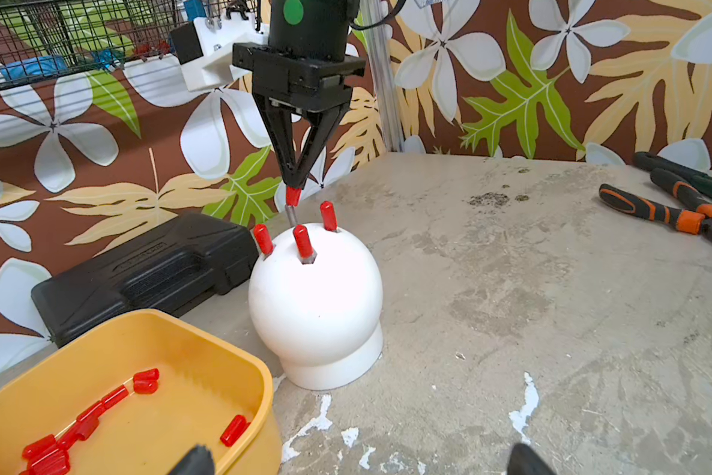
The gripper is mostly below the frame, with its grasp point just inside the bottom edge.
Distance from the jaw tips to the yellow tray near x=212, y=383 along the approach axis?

About 198 millimetres along the axis.

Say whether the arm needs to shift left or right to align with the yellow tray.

Left.

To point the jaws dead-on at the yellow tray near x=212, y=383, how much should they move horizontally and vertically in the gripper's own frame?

Move 130 millimetres to the left and 174 millimetres down.

